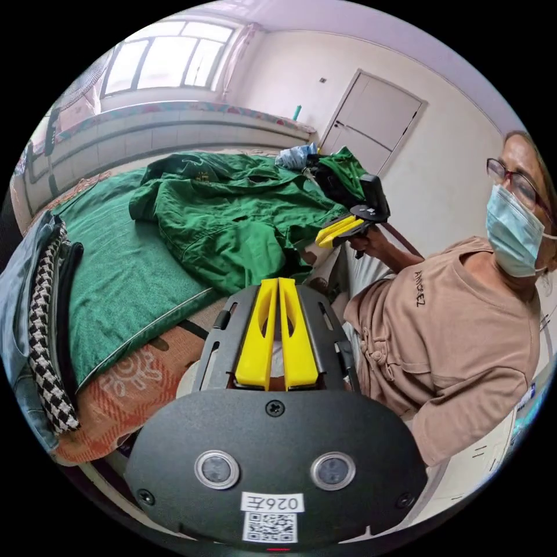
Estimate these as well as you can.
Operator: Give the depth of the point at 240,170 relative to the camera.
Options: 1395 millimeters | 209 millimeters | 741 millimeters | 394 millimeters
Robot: 741 millimeters
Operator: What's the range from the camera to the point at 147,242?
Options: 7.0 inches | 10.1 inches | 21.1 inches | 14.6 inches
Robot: 14.6 inches
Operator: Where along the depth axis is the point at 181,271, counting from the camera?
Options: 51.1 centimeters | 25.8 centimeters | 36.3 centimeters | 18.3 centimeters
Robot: 36.3 centimeters
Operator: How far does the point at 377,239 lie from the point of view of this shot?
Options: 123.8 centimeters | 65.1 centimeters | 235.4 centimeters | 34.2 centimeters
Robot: 34.2 centimeters
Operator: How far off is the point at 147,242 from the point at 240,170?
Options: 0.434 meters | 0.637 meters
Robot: 0.637 meters
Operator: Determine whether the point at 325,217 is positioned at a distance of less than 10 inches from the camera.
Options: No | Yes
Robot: No
